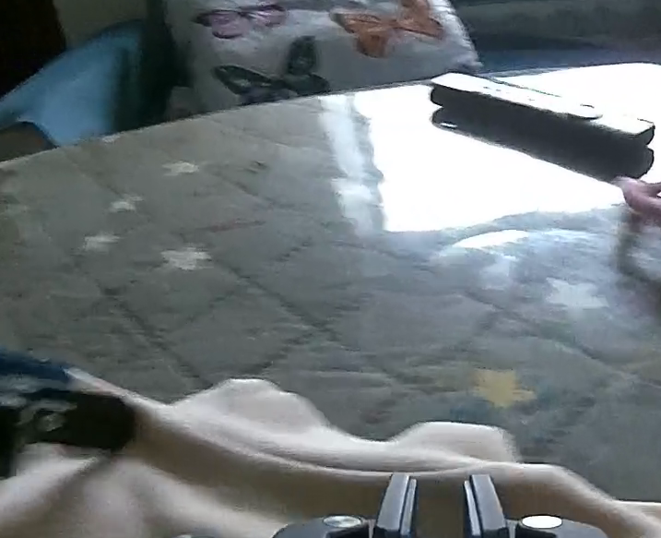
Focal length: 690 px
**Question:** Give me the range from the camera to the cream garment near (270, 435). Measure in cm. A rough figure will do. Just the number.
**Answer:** 20

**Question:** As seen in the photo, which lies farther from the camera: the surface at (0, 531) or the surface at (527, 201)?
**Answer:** surface at (527, 201)

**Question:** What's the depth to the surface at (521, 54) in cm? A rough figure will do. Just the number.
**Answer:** 159

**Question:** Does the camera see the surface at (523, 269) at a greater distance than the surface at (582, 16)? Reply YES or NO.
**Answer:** NO

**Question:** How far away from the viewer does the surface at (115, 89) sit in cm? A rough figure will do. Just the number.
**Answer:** 158

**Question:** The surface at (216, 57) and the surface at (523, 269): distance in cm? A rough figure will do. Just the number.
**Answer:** 130

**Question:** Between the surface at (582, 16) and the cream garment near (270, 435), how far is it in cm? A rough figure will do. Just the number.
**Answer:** 171

